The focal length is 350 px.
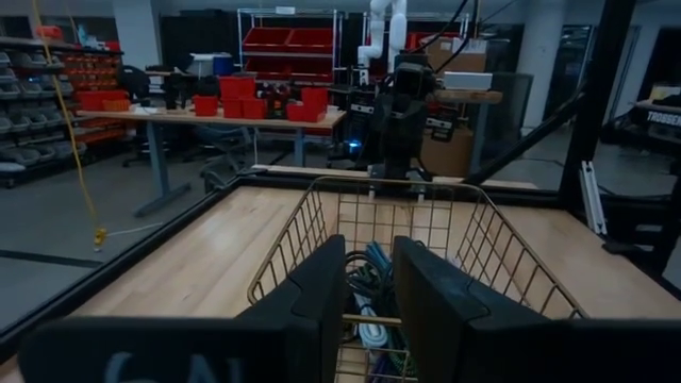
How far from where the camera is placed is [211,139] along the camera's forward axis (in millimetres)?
3795

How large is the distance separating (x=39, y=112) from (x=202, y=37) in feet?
6.88

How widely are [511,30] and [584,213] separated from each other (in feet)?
15.55

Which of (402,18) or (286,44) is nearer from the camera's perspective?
(402,18)

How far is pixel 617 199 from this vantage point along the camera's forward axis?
753 mm

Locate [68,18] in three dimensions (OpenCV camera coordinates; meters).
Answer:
(-3.330, -2.142, 4.139)

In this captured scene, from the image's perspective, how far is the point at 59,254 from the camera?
2.09m

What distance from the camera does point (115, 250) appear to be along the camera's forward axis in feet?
7.12

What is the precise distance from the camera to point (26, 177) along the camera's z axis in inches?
134.06

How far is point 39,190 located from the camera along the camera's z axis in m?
3.10

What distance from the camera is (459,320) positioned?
6.2 cm

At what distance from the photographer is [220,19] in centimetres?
459.7

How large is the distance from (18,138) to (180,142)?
1512 mm

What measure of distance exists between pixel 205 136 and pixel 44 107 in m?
1.72

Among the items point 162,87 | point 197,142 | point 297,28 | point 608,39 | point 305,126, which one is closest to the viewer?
point 608,39

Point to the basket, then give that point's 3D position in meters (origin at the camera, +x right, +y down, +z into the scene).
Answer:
(426,228), at (0.150, 0.060, 0.620)

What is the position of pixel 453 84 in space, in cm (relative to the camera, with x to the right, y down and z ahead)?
(73.1, -72.8, 226.2)

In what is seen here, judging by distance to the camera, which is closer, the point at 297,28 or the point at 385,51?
the point at 385,51
